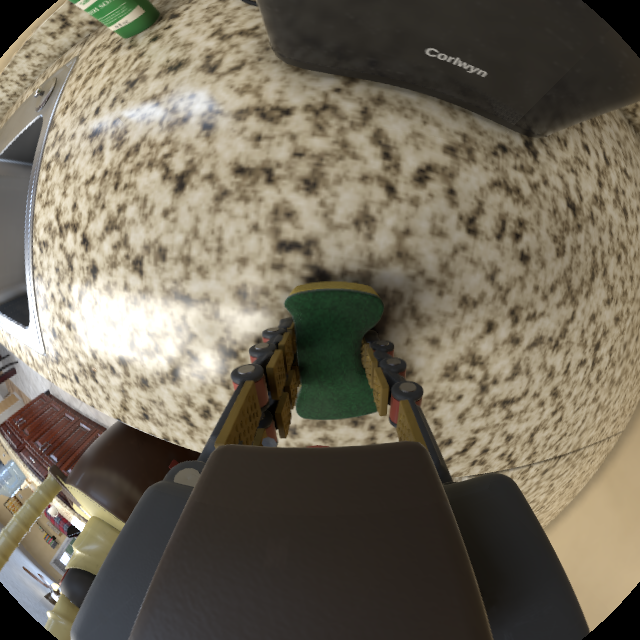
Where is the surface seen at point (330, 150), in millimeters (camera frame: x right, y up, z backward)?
(8, 121, -150)

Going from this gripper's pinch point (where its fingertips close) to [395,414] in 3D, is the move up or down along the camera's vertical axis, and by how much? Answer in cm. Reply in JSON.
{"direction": "down", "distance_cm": 1.9}

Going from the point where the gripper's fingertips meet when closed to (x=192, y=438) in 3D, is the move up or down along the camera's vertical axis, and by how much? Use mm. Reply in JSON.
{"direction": "down", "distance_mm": 111}

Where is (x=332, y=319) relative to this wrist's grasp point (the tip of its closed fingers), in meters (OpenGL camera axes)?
(0.001, 0.024, 0.015)

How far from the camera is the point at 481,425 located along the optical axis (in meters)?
0.215

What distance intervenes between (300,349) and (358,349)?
0.038m

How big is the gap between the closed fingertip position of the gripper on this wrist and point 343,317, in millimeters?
31

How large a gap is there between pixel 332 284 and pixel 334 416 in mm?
96

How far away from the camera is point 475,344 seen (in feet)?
0.617

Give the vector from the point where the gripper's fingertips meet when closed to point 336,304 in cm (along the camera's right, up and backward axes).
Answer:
(0.3, 3.3, 1.8)

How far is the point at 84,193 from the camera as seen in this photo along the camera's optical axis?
6.17 inches

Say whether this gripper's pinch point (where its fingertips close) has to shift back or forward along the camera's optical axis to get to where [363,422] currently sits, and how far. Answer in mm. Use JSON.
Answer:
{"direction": "forward", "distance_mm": 48}

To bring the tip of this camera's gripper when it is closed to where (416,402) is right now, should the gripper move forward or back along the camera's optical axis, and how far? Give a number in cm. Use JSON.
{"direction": "back", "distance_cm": 6.9}

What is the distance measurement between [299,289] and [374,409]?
10.2cm

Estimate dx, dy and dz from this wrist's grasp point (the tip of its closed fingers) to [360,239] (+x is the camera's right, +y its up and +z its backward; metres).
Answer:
(0.022, 0.081, -0.002)

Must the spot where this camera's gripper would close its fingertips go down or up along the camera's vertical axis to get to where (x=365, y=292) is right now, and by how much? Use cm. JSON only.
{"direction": "up", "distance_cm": 4.0}

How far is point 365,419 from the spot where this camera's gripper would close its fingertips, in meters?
0.089

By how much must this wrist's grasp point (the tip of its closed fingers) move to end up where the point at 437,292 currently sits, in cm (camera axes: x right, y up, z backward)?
(8.4, 4.5, -1.0)

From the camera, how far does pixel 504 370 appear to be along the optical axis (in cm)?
19.5

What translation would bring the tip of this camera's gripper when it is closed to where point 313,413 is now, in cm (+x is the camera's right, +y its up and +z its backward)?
(-1.2, -4.6, -0.9)
